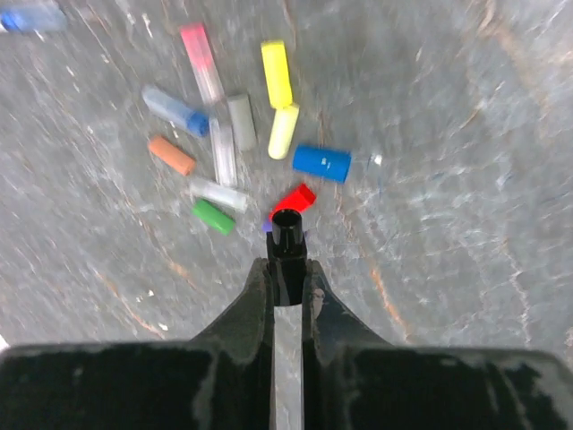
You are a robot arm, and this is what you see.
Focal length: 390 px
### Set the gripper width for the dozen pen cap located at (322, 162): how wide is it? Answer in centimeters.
1.6 cm

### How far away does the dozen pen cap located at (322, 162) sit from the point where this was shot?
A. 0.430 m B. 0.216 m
B. 0.216 m

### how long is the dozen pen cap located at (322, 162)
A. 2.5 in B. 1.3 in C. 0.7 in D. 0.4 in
B. 1.3 in

